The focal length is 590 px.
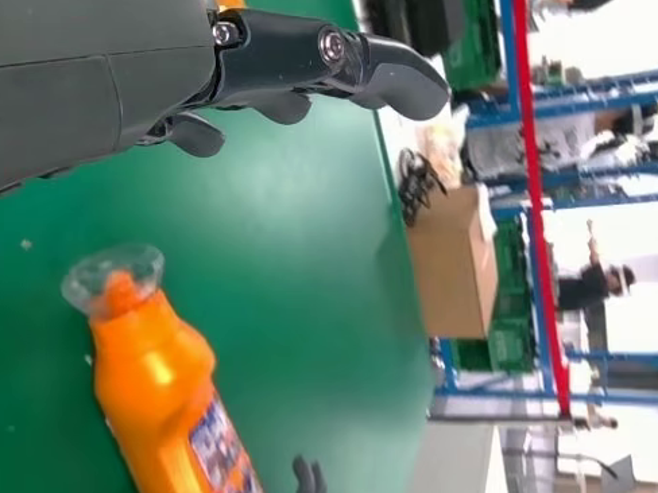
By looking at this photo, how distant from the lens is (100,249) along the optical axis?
403mm

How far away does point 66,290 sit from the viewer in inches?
14.52

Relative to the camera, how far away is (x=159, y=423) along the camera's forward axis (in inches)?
14.63

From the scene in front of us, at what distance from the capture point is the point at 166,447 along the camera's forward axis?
1.247 ft

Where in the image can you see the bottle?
(167, 430)

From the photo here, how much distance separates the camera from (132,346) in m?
0.368

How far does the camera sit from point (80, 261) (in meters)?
0.386
